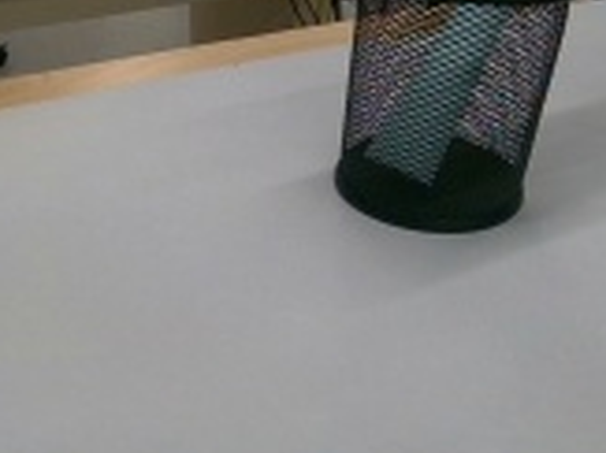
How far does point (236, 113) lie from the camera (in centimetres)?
43.0

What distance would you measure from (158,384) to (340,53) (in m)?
0.321

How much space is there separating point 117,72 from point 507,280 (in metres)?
0.308

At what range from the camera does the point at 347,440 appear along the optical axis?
0.232m

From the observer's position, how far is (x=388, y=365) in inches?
10.32

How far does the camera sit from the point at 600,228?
13.58 inches

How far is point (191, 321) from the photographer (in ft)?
0.900

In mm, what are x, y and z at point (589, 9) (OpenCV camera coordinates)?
(212, -163, 625)

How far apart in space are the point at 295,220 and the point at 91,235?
0.084 meters

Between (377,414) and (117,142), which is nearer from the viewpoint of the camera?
(377,414)

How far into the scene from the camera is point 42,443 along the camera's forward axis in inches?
8.76

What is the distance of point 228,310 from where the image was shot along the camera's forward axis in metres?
0.281

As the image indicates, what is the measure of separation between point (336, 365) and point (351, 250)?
2.71 inches

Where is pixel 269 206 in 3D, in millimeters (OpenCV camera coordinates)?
(-15, -9, 346)

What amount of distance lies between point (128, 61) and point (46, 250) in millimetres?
254

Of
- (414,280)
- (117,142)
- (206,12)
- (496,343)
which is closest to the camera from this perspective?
(496,343)

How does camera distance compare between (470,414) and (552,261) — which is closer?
(470,414)

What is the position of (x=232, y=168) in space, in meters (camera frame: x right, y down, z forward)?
(-0.033, -0.027, 0.374)

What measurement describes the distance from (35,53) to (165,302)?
1918 millimetres

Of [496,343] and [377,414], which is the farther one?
[496,343]

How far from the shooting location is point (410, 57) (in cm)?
30.9

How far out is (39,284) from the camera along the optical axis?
287 millimetres

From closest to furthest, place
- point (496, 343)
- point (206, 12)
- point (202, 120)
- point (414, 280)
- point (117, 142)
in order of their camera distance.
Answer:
point (496, 343), point (414, 280), point (117, 142), point (202, 120), point (206, 12)
